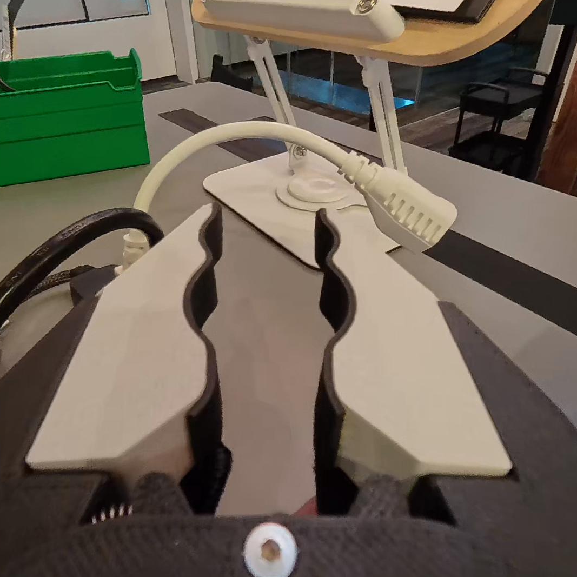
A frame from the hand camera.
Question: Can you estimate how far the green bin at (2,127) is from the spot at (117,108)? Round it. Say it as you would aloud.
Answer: twelve centimetres

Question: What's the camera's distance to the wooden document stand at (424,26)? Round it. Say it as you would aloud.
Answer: twenty-four centimetres

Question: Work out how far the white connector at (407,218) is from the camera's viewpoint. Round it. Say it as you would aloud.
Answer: twenty-two centimetres

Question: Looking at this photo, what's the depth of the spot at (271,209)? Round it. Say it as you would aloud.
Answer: forty-one centimetres

